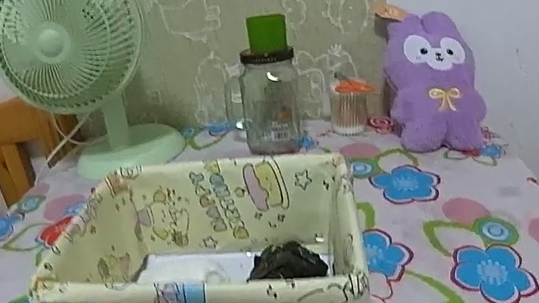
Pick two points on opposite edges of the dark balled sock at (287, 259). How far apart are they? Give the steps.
True size: about 5.4 cm
Edge pixels: (254, 261), (322, 258)
Apparent size = sqrt((322 - 254)^2 + (261 - 258)^2) = 68 px
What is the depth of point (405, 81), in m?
0.551
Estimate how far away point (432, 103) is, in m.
0.526
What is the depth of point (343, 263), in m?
0.243
